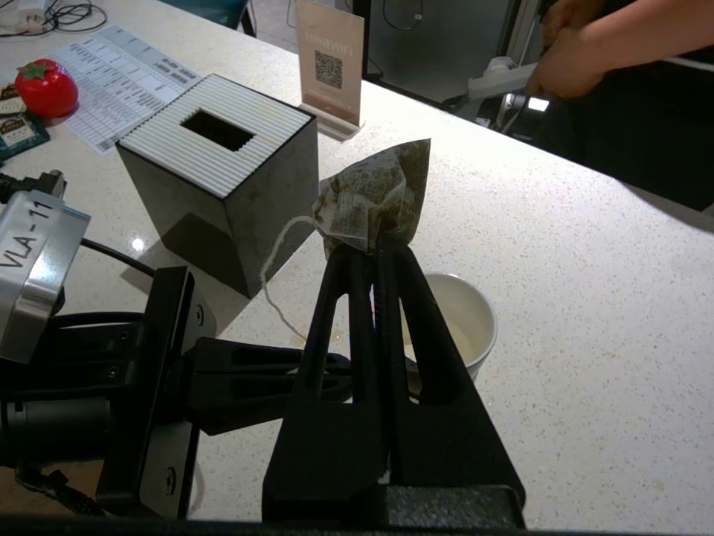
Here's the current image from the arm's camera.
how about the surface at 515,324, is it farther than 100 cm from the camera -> no
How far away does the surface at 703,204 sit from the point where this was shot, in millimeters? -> The z-distance from the camera to the surface at 703,204 is 681 mm.
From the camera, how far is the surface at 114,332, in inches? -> The camera is separated from the surface at 114,332 by 7.9 in.
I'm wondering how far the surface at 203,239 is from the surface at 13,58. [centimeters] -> As the crow flies, the surface at 13,58 to the surface at 203,239 is 61.6 cm.
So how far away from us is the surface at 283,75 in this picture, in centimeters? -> The distance between the lens and the surface at 283,75 is 74.6 cm.
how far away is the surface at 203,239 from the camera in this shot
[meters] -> Seen from the camera, the surface at 203,239 lies at a depth of 0.458 m.
